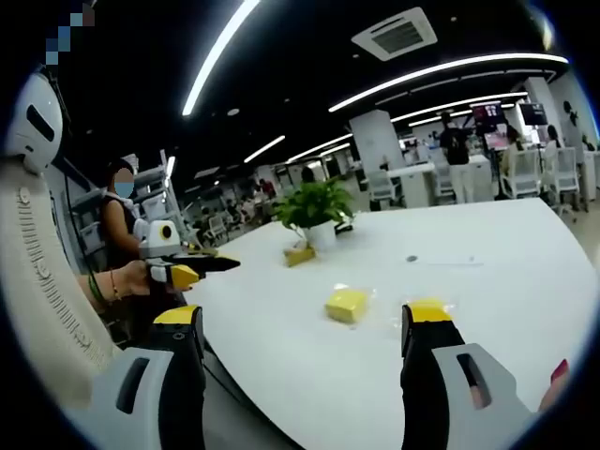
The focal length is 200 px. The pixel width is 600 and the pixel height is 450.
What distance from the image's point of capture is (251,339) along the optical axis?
1.477 ft

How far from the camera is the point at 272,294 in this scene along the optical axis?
2.187ft

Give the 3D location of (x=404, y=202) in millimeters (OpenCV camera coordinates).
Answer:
(1794, -331, 3128)

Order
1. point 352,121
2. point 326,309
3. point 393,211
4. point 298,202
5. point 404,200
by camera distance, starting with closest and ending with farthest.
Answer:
1. point 326,309
2. point 298,202
3. point 393,211
4. point 404,200
5. point 352,121

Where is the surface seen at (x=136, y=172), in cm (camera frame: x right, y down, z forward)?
(-215.7, -64.0, 186.4)

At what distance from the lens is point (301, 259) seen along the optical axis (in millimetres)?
862

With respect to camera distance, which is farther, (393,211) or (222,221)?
(222,221)

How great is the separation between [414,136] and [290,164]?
13.752 feet

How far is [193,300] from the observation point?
0.770m

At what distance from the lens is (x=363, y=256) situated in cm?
73.7

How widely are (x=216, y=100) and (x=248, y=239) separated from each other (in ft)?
8.504

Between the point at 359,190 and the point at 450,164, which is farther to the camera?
the point at 359,190

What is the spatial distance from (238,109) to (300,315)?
375.9 cm

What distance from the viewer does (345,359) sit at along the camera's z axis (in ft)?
1.042

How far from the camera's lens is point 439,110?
4.491 m

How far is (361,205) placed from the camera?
15.924 feet

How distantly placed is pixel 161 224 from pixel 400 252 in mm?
716
